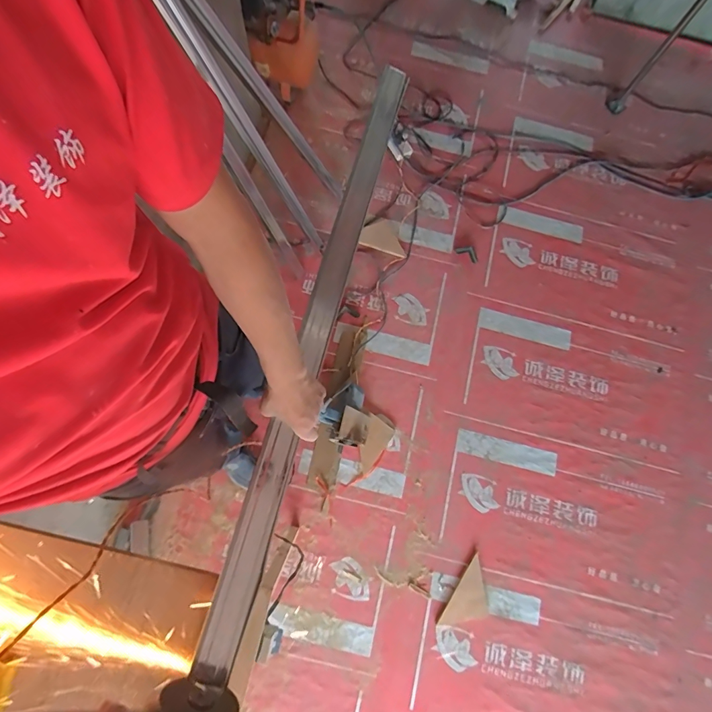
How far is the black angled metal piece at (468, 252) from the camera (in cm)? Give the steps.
Endpoints: (454, 248), (477, 261)
Physical size ≈ 11.8 cm
Apparent size = √((477 − 454)² + (261 − 248)²) = 26 px
Focal length ≈ 390 px
Distance = focal length × physical size / apparent size = 390 × 11.8 / 26 = 177.0 cm
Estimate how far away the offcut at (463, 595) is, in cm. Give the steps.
Endpoints: (477, 552), (438, 625)
Physical size ≈ 29.3 cm
Apparent size = √((477 − 438)² + (625 − 552)²) = 83 px
Distance = focal length × physical size / apparent size = 390 × 29.3 / 83 = 137.7 cm
